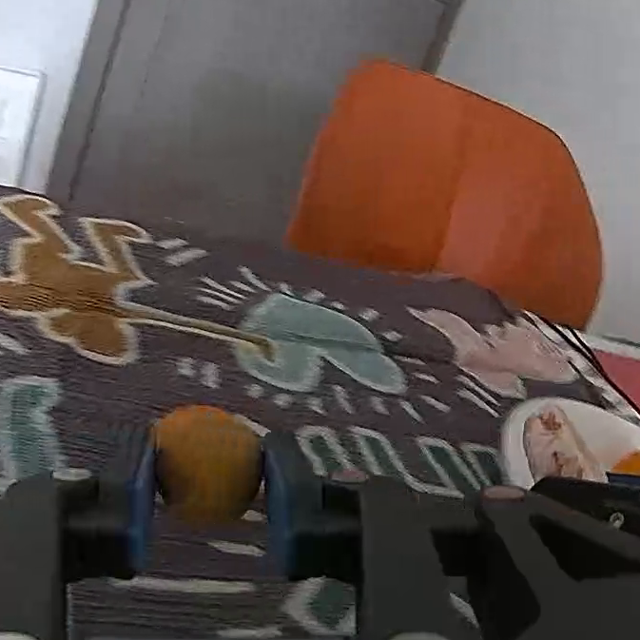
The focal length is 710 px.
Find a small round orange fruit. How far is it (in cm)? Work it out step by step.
Pixel: (209, 471)
Opposite edges: (198, 404), (222, 523)
Span in pixels = sqrt((222 - 198)^2 + (523 - 404)^2) = 121 px
Actual span: about 2.4 cm
Distance = focal length * actual span / span in pixels = 710 * 2.4 / 121 = 14.1 cm
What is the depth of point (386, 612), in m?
0.067
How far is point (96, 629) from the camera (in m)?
0.215
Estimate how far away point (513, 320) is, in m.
0.583
